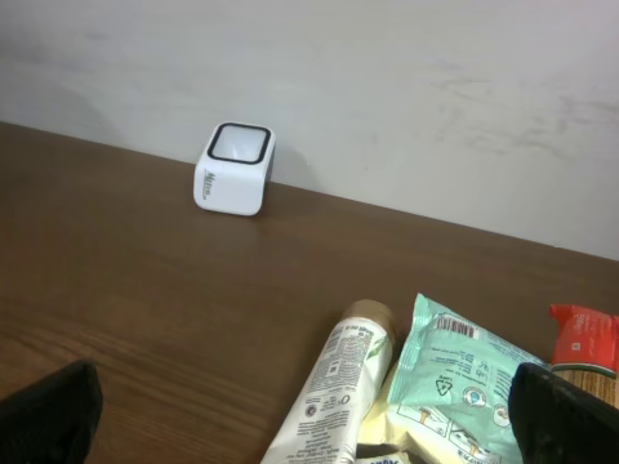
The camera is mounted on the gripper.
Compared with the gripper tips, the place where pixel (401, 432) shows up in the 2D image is lower.
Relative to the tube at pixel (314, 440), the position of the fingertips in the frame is higher.
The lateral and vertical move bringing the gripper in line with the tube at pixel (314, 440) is 6 mm to the right and 139 mm down.
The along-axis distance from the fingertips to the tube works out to 97 mm.
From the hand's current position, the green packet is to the right.
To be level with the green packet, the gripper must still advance 125 mm.
